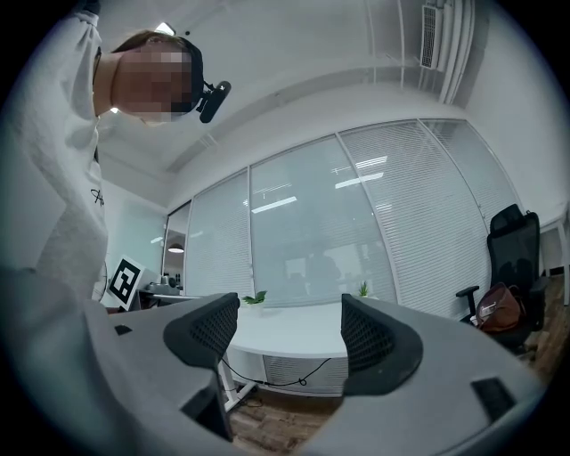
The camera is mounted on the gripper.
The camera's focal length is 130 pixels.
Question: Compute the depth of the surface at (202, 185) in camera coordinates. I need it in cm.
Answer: Estimated at 180.4 centimetres.

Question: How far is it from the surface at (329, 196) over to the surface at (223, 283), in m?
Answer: My estimate is 1.256 metres.

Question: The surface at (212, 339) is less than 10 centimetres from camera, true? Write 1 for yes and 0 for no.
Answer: 1

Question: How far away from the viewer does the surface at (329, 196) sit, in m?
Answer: Close to 1.067 metres.

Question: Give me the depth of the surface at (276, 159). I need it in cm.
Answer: 140.7 centimetres from the camera.

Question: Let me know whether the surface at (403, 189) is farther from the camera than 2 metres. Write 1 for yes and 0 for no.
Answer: 0

